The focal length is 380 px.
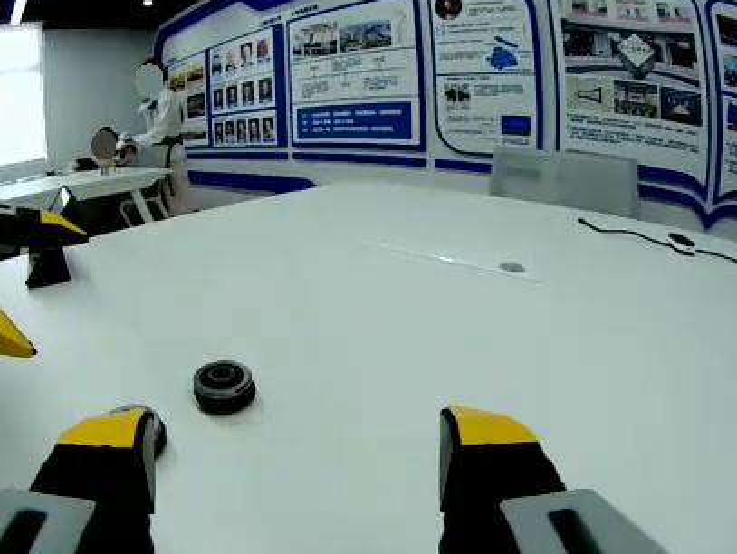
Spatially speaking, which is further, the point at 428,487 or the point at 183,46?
the point at 183,46

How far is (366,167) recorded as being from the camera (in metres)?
2.61

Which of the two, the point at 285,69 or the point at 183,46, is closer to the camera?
the point at 285,69

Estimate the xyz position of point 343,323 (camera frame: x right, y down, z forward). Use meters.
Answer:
(-0.024, 0.045, 0.368)

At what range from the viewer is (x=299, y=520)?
0.540 feet

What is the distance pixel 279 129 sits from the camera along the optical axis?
290.9cm

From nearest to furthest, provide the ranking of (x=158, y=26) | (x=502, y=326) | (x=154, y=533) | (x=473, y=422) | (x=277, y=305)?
1. (x=473, y=422)
2. (x=154, y=533)
3. (x=502, y=326)
4. (x=277, y=305)
5. (x=158, y=26)

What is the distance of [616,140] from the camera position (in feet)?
5.45

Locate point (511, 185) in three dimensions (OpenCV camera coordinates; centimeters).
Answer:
(42.8, -25.3, 104.9)

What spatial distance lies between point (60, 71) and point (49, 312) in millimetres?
4404

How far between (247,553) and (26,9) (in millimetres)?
4847

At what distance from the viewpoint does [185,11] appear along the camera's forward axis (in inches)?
120.08

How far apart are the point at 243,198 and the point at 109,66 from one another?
8.038 feet

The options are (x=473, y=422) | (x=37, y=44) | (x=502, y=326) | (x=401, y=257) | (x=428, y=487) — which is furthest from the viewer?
(x=37, y=44)

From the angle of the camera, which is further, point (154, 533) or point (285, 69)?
point (285, 69)

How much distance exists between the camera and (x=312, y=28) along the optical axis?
2.40 metres

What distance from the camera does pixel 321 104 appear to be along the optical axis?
261.7cm

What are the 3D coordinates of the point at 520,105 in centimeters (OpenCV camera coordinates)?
(90.0, -92.1, 189.5)

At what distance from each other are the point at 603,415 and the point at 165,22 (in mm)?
4979

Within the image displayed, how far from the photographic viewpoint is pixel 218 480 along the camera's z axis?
0.18 metres

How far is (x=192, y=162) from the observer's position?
12.086 feet

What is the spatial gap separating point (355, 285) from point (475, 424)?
36.2 cm

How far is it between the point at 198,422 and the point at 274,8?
326.8cm
